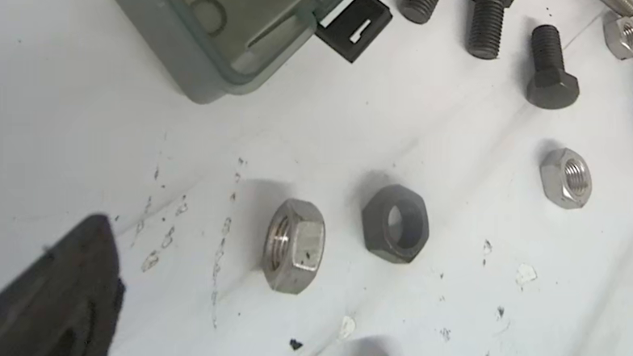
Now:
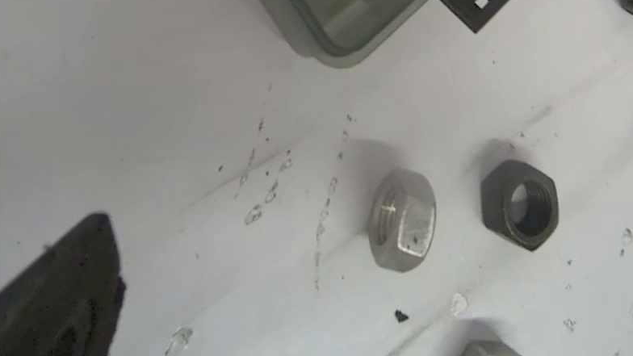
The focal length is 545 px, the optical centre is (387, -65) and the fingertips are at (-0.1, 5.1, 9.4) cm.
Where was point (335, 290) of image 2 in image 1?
[232, 327]
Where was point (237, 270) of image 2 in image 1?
[138, 317]
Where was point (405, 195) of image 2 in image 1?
[297, 220]
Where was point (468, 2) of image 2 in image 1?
[344, 39]
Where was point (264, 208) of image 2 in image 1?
[161, 253]
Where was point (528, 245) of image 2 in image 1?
[406, 259]
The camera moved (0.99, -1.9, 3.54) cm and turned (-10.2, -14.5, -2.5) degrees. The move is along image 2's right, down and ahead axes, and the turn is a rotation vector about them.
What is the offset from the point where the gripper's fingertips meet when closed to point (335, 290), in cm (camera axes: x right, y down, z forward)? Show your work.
In image 1: (232, 327)
Lens distortion: small
Without the rotation = (232, 327) rotated by (10.2, 14.5, 2.5) degrees = (369, 181)
Disparity in y = 181 - 290 = -109 px
Pixels from centre = 181 - (-65) = 246 px
Depth = (focal length · move down - pixels from centre · move ahead) / disparity = (545 · (-1.9) - 246 · 3.54) / (-109) = (-1035.5 - 870.84) / (-109) = -1906.34 / (-109) = 17.5 cm
Right of the camera ≈ -1.7 cm
Down from the camera ≈ 10.7 cm
Offset = (right, down, depth) - fingertips = (-1.7, 10.7, 17.5) - (-0.1, 5.1, 9.4) = (-1.6, 5.6, 8.1) cm
Would closing now pinch that exact spot? no
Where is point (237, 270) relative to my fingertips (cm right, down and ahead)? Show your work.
In image 1: (138, 317)
Lens distortion: small
Without the rotation = (138, 317) rotated by (10.2, 14.5, 2.5) degrees = (294, 159)
Disparity in y = 159 - 270 = -111 px
Pixels from centre = 159 - (-65) = 224 px
Depth = (focal length · move down - pixels from centre · move ahead) / disparity = (545 · (-1.9) - 224 · 3.54) / (-111) = (-1035.5 - 792.96) / (-111) = -1828.46 / (-111) = 16.5 cm
Right of the camera ≈ -4.5 cm
Down from the camera ≈ 9.5 cm
Offset = (right, down, depth) - fingertips = (-4.5, 9.5, 16.5) - (-0.1, 5.1, 9.4) = (-4.4, 4.4, 7.1) cm
Would closing now pinch that exact spot? no
